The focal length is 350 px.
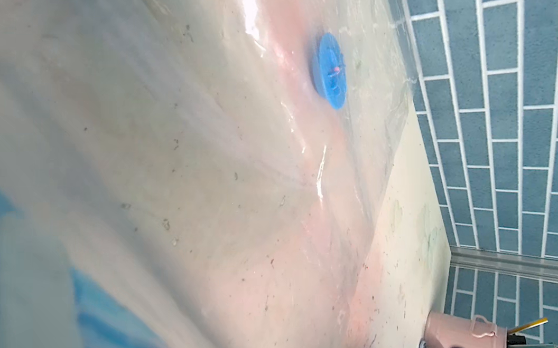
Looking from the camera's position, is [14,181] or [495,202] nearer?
[14,181]

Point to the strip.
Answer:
[37,321]

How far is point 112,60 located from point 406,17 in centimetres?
37.7

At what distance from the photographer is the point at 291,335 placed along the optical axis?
0.25 meters

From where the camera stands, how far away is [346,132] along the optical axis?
29.8 cm

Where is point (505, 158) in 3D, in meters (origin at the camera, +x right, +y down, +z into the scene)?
(0.358, -0.023, 0.528)

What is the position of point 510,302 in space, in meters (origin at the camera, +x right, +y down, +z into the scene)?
(0.491, 0.254, 0.724)

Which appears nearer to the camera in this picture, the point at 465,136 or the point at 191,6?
the point at 191,6

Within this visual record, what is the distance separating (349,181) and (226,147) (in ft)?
0.50

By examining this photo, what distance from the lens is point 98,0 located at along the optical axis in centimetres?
13.0

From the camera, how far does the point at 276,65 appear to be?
8.49 inches

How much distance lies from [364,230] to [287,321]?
135mm

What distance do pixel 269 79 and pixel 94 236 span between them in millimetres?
121

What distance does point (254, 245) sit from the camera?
0.21 meters

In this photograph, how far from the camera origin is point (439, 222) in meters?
0.64

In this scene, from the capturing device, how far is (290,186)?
236 millimetres

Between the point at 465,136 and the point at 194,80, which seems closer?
the point at 194,80

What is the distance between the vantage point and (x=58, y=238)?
12.6 centimetres
